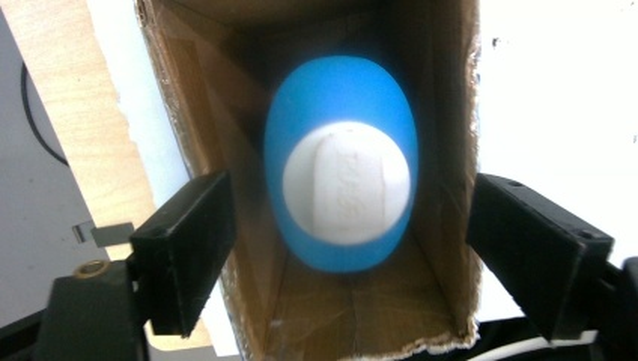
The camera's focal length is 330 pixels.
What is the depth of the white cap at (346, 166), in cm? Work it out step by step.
Actual span ≈ 4.2 cm
Edges: (346, 122), (346, 244)
Span in the image = 244 − 122 = 122 px
Distance = focal length × actual span ÷ span in the image = 330 × 4.2 ÷ 122 = 11.4 cm
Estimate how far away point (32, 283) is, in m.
1.167
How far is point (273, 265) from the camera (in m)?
0.183
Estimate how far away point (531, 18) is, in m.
0.242
